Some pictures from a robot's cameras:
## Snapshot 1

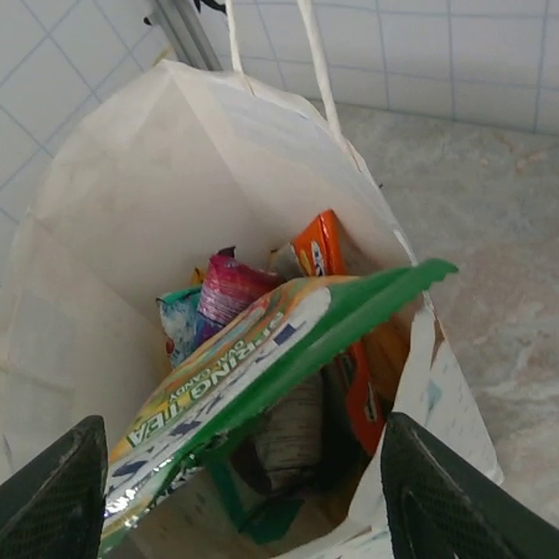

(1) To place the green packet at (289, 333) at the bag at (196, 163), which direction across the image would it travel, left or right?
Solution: Left
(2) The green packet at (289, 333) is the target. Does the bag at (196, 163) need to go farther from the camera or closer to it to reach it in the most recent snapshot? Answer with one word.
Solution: Closer
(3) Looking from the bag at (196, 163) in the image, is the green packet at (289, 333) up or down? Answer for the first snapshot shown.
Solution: Down
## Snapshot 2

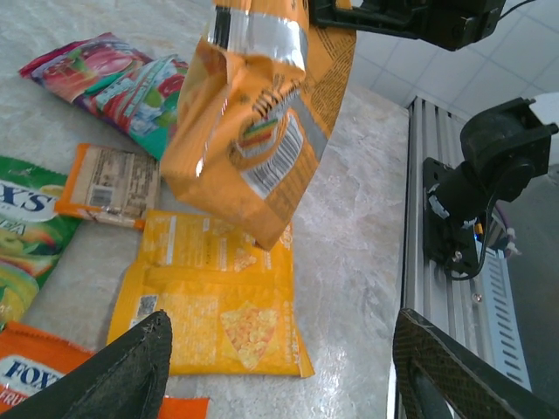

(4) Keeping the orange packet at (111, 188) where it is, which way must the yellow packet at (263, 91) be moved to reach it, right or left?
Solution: Left
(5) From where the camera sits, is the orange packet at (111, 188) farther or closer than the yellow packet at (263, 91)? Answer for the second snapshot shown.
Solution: Farther
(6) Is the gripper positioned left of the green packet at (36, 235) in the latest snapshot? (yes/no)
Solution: No
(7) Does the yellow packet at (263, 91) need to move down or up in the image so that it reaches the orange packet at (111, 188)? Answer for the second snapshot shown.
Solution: Down
